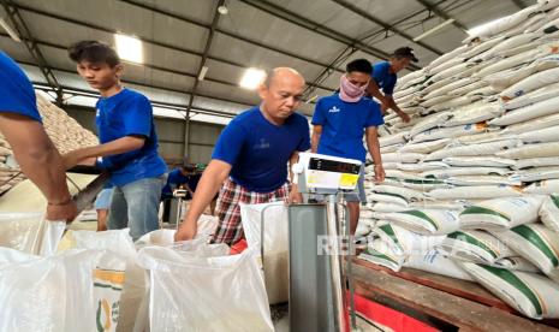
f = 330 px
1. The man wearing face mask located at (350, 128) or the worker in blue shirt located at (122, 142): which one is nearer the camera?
The worker in blue shirt.
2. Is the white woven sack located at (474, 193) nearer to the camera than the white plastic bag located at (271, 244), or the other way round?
The white plastic bag.
